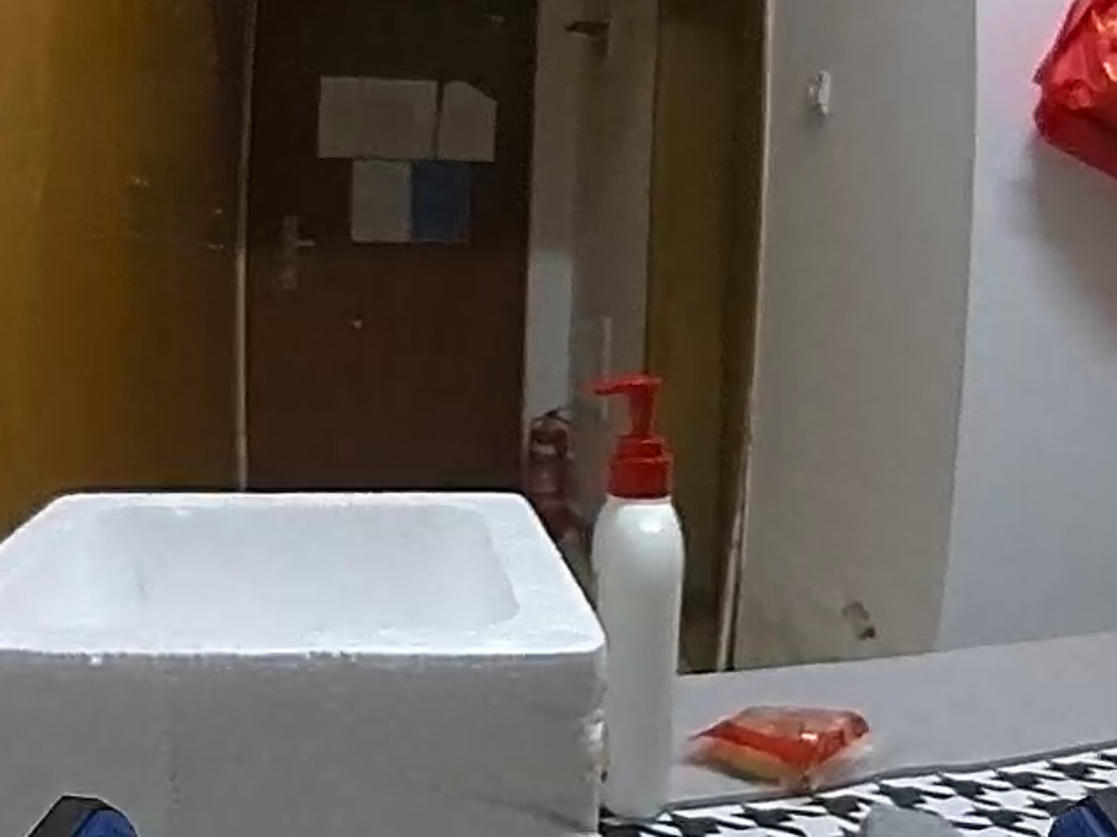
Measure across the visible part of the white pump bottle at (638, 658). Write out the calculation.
Actual size ≈ 20.2 cm
Opposite edges: (638, 373), (638, 820)
Size in pixels = 820 − 373 = 447 px
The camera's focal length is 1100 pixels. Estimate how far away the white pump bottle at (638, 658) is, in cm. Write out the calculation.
Distance = focal length × actual size / size in pixels = 1100 × 20.2 / 447 = 49.7 cm
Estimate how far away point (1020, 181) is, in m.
1.453
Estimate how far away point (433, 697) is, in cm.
24.7
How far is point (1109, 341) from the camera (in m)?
1.534
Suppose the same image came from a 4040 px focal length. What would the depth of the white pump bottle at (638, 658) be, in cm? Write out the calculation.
Distance = focal length × actual size / size in pixels = 4040 × 20.2 / 447 = 182.6 cm
